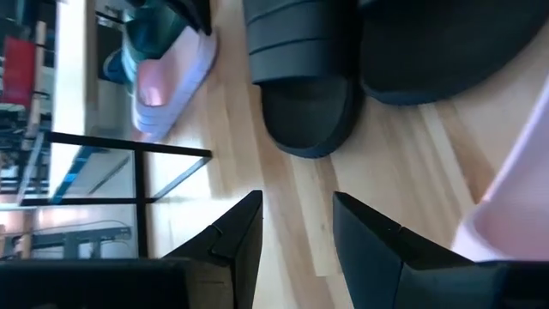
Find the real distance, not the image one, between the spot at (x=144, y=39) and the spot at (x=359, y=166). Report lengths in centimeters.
45.5 centimeters
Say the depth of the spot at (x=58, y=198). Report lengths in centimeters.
38.4 centimeters
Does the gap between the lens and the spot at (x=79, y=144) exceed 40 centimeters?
no
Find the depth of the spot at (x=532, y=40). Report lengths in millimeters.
154 millimeters
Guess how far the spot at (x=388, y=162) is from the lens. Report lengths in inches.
8.2 inches
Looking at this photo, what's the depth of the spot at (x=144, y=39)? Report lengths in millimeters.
488 millimeters
